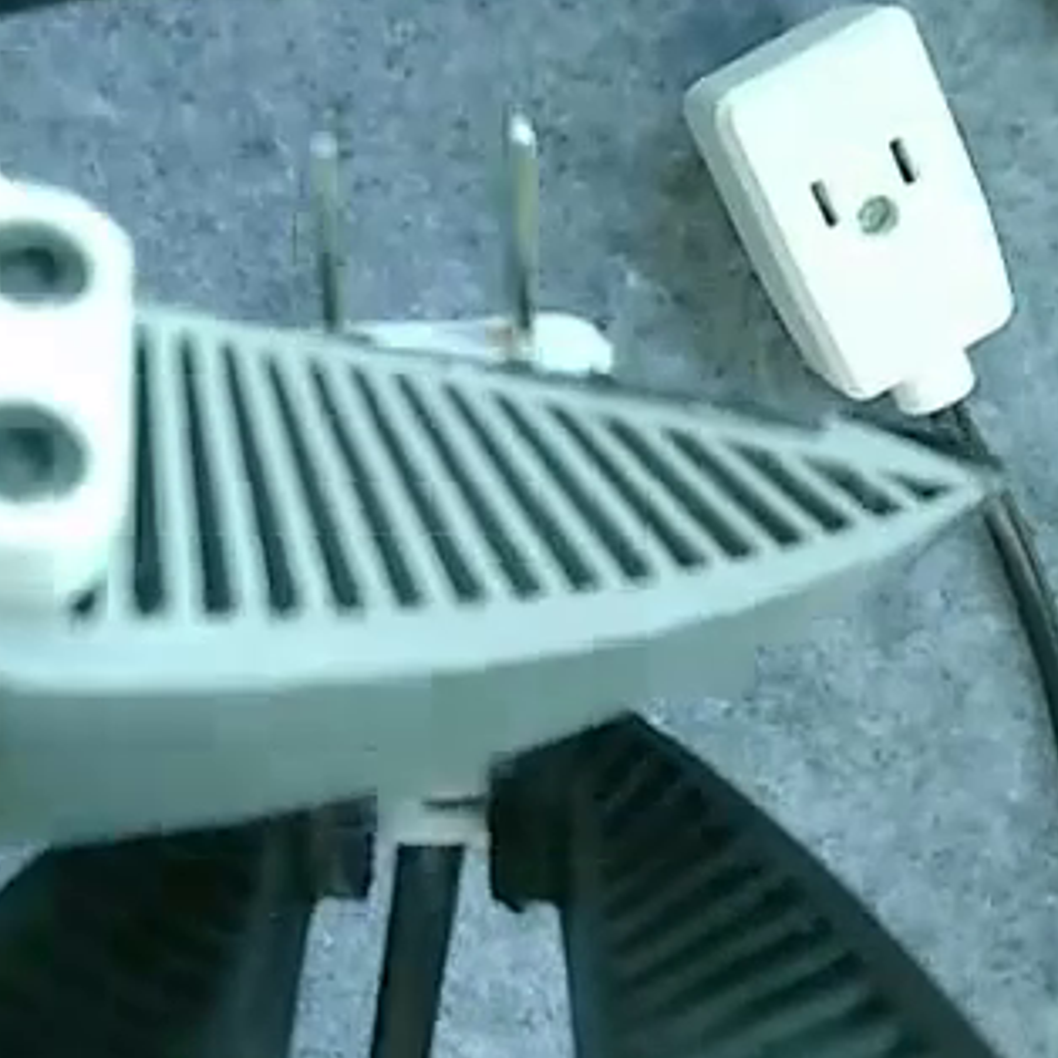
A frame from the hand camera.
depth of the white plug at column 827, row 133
Approximately 7.8 inches.

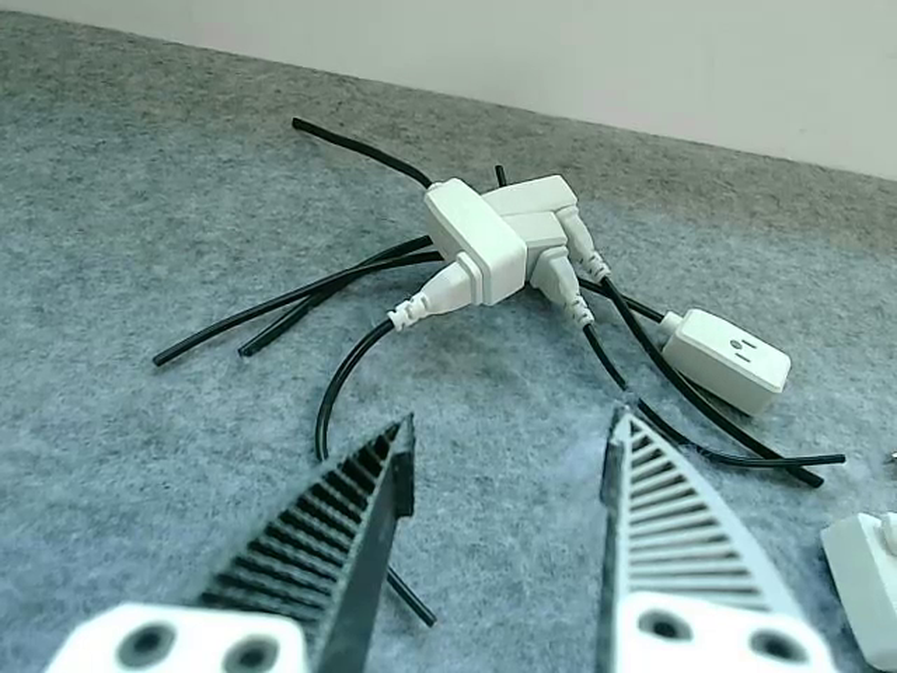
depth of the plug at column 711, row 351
Approximately 10.4 inches.

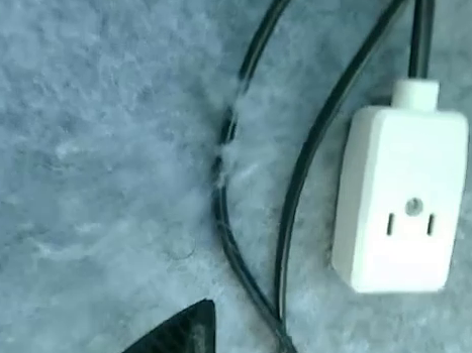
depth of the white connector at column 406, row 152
Approximately 4.5 inches.

